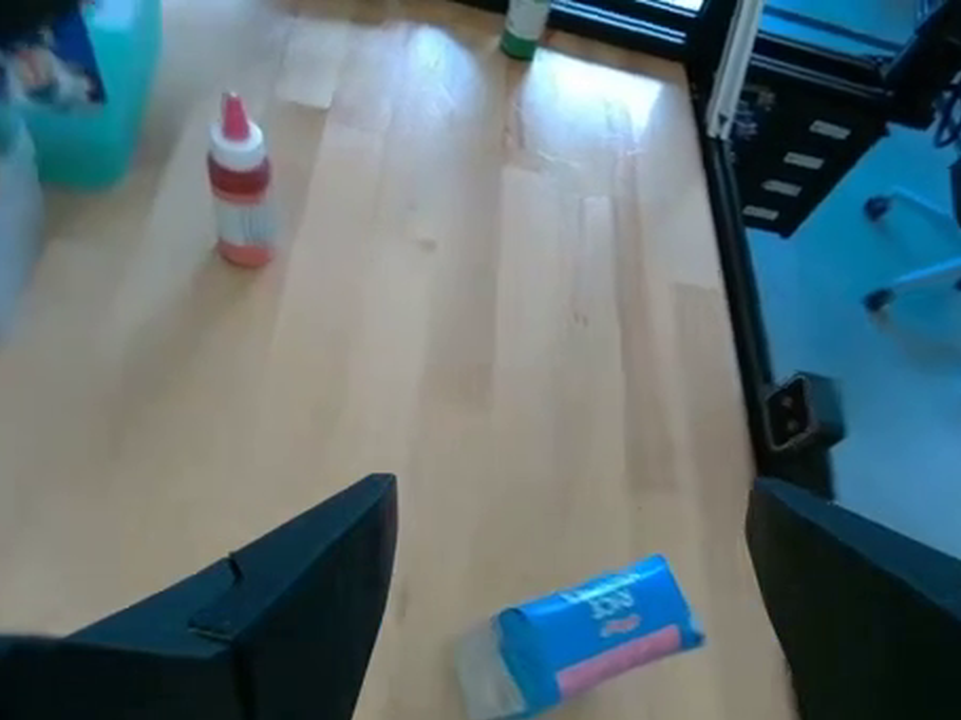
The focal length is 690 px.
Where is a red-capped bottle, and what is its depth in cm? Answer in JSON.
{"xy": [239, 159], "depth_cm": 37.2}
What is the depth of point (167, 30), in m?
0.533
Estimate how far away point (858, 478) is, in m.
1.544
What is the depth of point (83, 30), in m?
0.407
